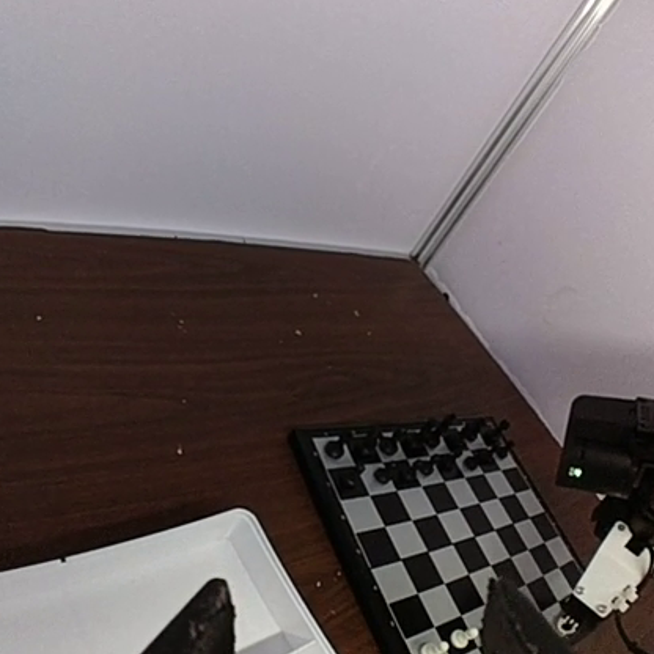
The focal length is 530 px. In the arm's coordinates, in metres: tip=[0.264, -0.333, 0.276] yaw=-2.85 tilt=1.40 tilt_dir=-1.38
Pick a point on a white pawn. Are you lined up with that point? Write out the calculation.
White pawn: at (429, 651)
Going straight down, the gripper lands: below the picture
Offset right in the picture ≈ 0.191 m
Offset up in the picture ≈ 0.099 m
Picture right, in the arm's axes = (cos(yaw), sin(yaw)) = (cos(-2.85), sin(-2.85)) = (-0.958, -0.287)
Picture up, in the arm's axes = (-sin(yaw), cos(yaw)) = (0.287, -0.958)
Move = offset right · picture right + offset up · picture up = 0.191 · (-0.958, -0.287) + 0.099 · (0.287, -0.958) = (-0.155, -0.150) m
New position = tip + move = (0.264, -0.333) + (-0.155, -0.150) = (0.109, -0.483) m
Distance to move = √((-0.155)² + (-0.150)²) = 0.216 m
Lined up (within 0.02 m)? 0.216 ≥ 0.02, so no
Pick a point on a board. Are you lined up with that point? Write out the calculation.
Board: at (429, 507)
Going straight down, the gripper lands: below the picture
Offset right in the picture ≈ 0.204 m
Offset up in the picture ≈ 0.245 m
Picture right, in the arm's axes = (cos(yaw), sin(yaw)) = (cos(-2.85), sin(-2.85)) = (-0.958, -0.287)
Picture up, in the arm's axes = (-sin(yaw), cos(yaw)) = (0.287, -0.958)
Move = offset right · picture right + offset up · picture up = 0.204 · (-0.958, -0.287) + 0.245 · (0.287, -0.958) = (-0.125, -0.293) m
New position = tip + move = (0.264, -0.333) + (-0.125, -0.293) = (0.139, -0.626) m
Distance to move = √((-0.125)² + (-0.293)²) = 0.319 m
Lined up (within 0.02 m)? 0.319 ≥ 0.02, so no
